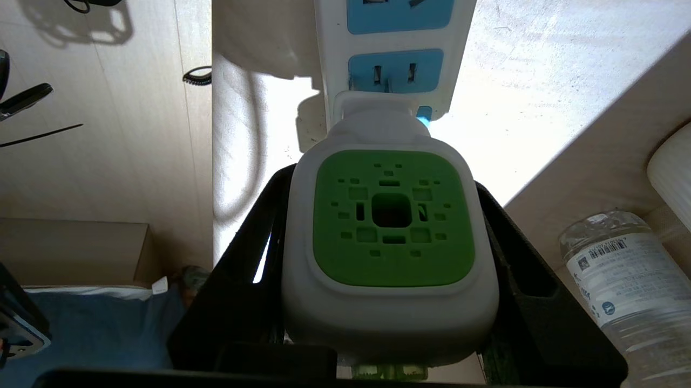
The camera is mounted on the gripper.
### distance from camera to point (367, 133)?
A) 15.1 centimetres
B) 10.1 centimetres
B)

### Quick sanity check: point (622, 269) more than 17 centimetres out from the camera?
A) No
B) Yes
B)

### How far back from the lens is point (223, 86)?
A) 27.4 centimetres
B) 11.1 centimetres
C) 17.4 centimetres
C)

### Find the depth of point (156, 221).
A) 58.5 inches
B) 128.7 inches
A)

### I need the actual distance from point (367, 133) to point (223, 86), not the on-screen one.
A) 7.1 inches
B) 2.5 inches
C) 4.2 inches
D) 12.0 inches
C)

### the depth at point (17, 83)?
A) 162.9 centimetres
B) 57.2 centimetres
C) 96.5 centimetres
C)

